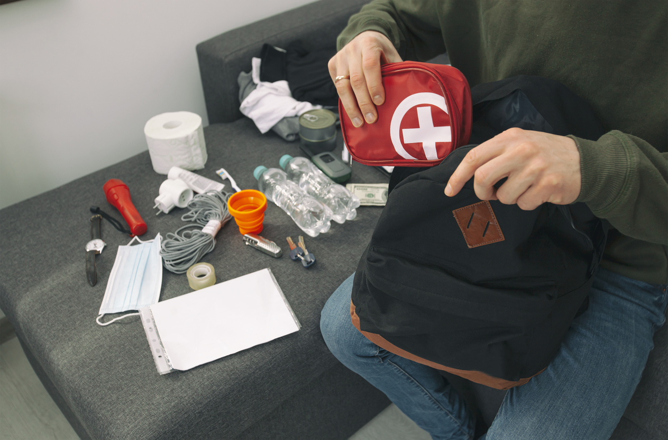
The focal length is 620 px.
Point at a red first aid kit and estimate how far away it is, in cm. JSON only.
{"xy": [413, 117], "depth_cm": 80.4}
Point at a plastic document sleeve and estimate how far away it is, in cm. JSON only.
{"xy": [218, 321], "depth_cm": 92.4}
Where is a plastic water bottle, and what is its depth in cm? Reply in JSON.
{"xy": [320, 187], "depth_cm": 114.5}
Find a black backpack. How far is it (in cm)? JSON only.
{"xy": [482, 254], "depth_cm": 74.5}
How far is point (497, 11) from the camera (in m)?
0.86
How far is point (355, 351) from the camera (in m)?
0.90
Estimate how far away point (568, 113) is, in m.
0.78
